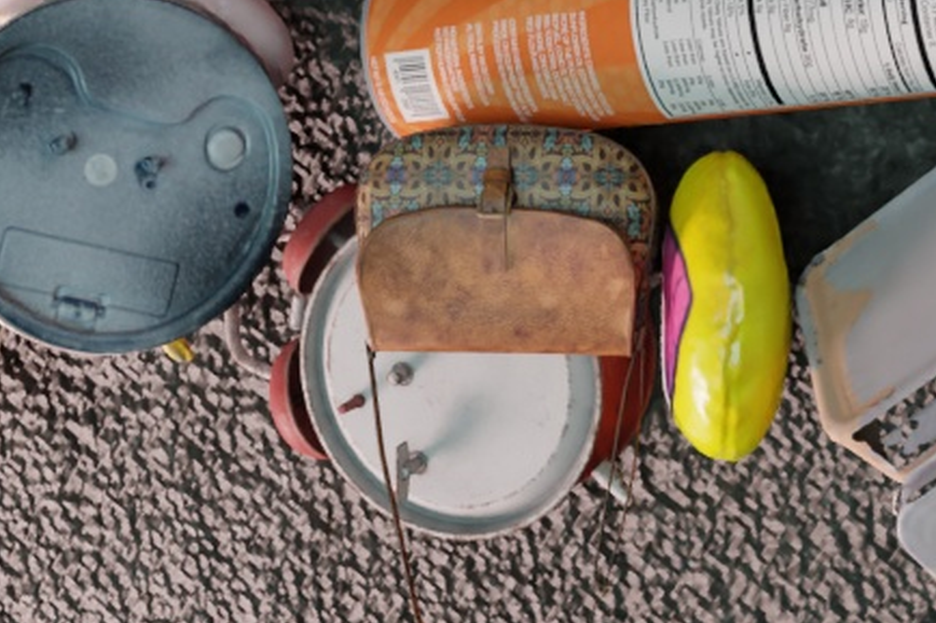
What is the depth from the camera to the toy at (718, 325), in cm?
61.0
